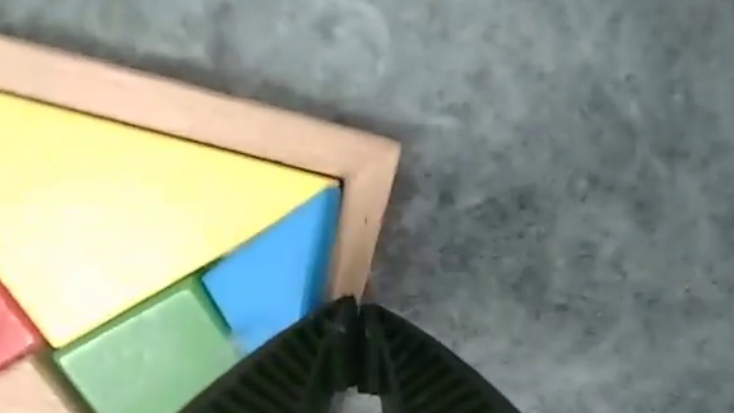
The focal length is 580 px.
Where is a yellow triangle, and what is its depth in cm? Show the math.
Pixel: (102, 210)
Opposite edges: (110, 318), (157, 134)
Size in the image = sqrt((157 - 110)^2 + (318 - 134)^2) = 190 px
Actual size: about 4.1 cm
Depth = focal length * actual size / size in the image = 580 * 4.1 / 190 = 12.5 cm
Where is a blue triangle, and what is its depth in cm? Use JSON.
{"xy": [269, 282], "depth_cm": 12.3}
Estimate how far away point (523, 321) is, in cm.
13.2
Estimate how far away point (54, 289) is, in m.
0.12
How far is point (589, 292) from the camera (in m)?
0.13
